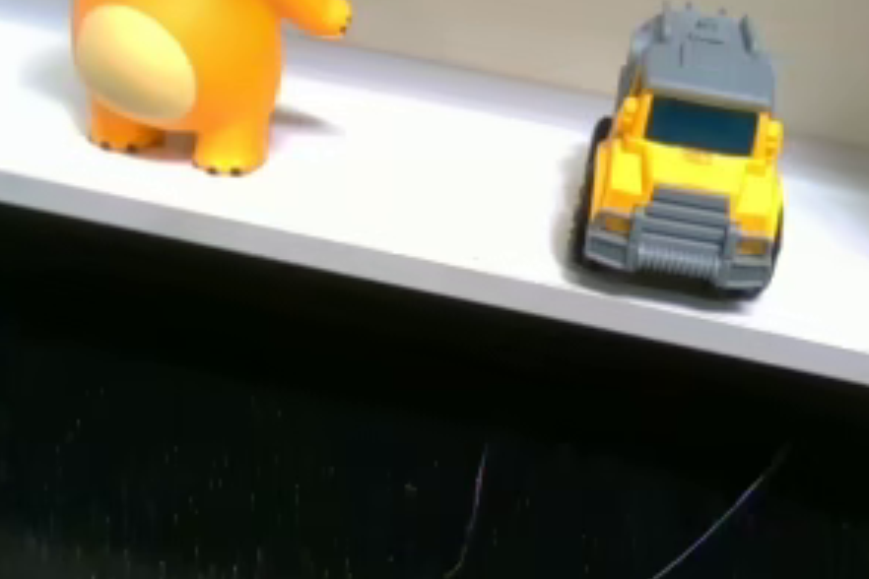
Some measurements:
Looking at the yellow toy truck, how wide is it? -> around 0.055 metres
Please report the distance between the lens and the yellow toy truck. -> around 0.283 metres
